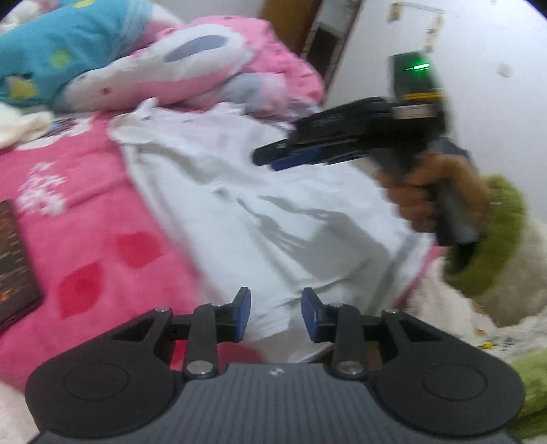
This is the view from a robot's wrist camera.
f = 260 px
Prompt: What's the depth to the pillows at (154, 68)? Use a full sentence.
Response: The distance between the camera and the pillows at (154, 68) comes out to 0.446 metres.

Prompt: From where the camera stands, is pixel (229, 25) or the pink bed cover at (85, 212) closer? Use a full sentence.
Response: Checking pixel (229, 25) against the pink bed cover at (85, 212), the one with less depth is the pink bed cover at (85, 212).

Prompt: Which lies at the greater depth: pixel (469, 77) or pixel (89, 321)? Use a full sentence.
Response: In this photo, of pixel (469, 77) and pixel (89, 321), the more distant one is pixel (469, 77).

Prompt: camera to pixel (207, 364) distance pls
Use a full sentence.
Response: The estimated depth of pixel (207, 364) from the camera is 0.062 metres.

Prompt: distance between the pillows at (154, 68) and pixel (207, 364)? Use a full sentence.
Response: The estimated distance from pixel (207, 364) to the pillows at (154, 68) is 0.623 metres.

